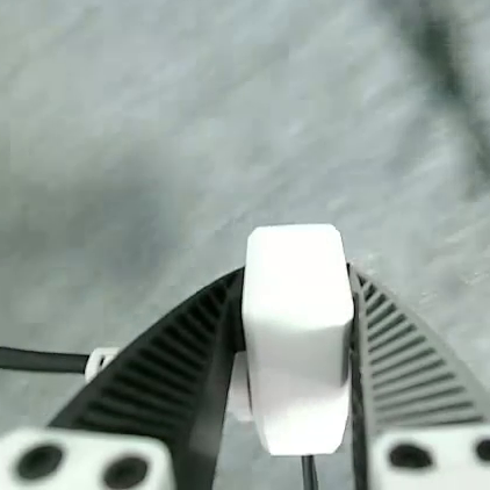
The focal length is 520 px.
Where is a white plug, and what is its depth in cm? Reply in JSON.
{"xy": [292, 339], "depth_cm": 11.4}
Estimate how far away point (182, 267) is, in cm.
20.7
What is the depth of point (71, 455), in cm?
7.2
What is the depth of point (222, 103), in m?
0.18
